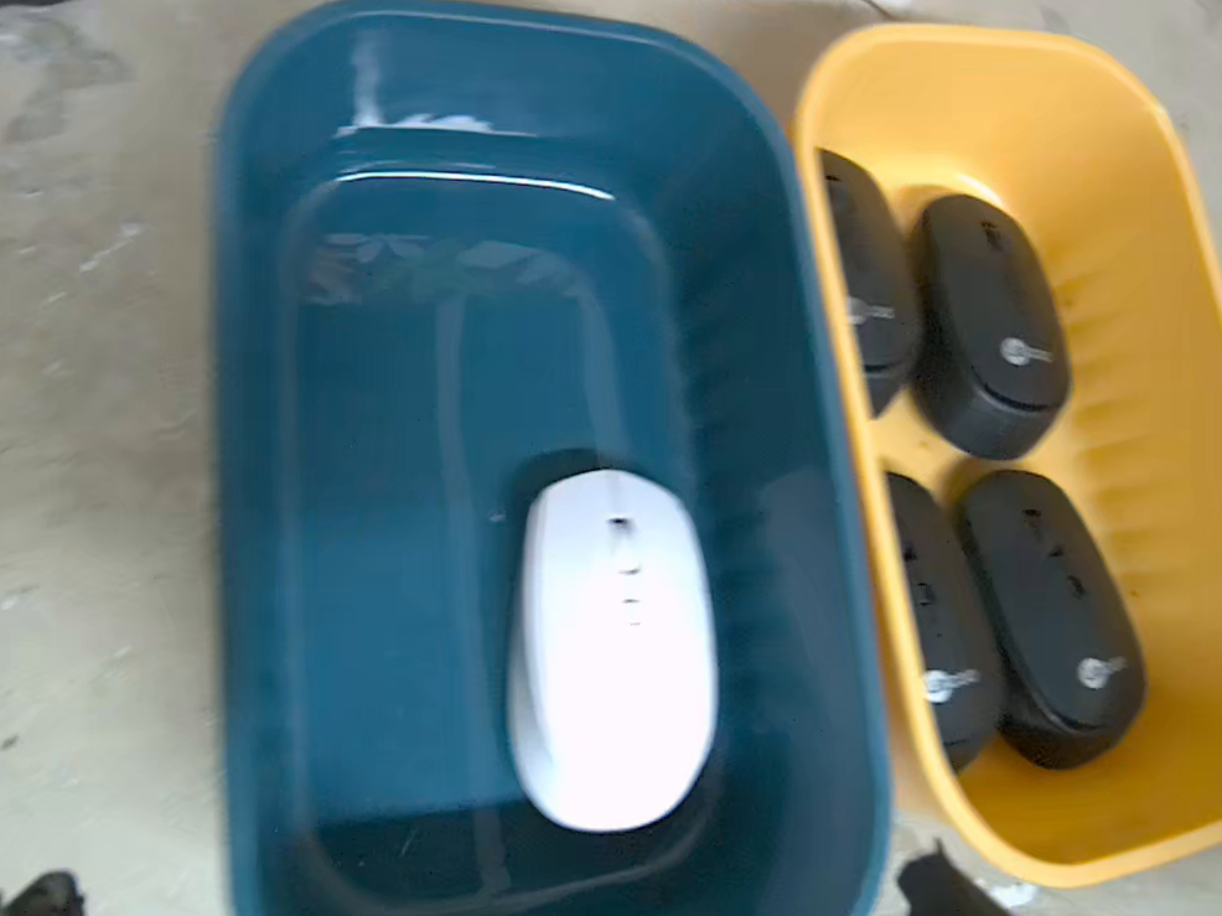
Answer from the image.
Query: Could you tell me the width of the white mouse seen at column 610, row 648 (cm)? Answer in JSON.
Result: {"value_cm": 6.1}
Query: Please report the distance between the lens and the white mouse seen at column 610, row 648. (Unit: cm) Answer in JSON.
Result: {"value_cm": 23.7}
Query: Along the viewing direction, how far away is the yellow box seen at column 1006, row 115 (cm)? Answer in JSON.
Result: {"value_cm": 31.3}
